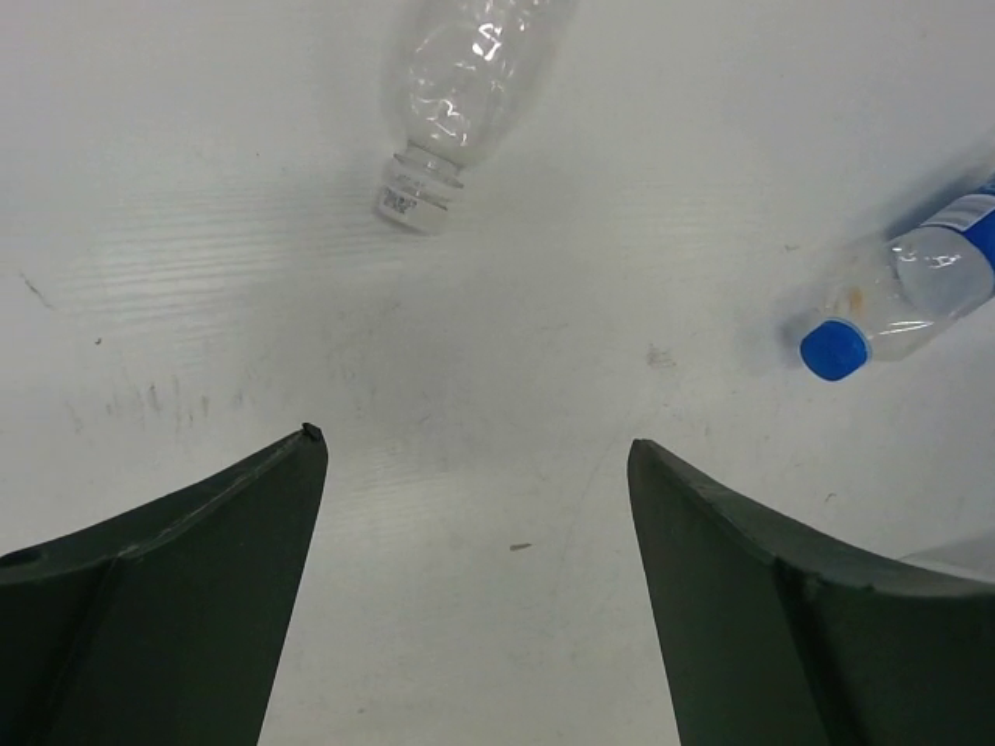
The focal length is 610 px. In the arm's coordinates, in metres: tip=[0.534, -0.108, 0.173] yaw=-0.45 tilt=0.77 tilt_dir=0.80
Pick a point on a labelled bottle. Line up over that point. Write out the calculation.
Labelled bottle: at (910, 286)
Where the gripper would land: (395, 364)
Gap right in the image ≈ 0.297 m
Gap up in the image ≈ 0.038 m
Image right, in the arm's axes = (cos(yaw), sin(yaw)) = (cos(-0.45), sin(-0.45)) = (0.900, -0.435)
Image up, in the arm's axes = (-sin(yaw), cos(yaw)) = (0.435, 0.900)
Move = gap right * image right + gap up * image up = 0.297 * (0.900, -0.435) + 0.038 * (0.435, 0.900) = (0.284, -0.095) m
Goal = tip + move = (0.534, -0.108) + (0.284, -0.095) = (0.818, -0.203) m
Length of the move = sqrt(0.284^2 + (-0.095)^2) = 0.299 m
Lined up before moving (within 0.02 m)? 0.299 >= 0.02, so no
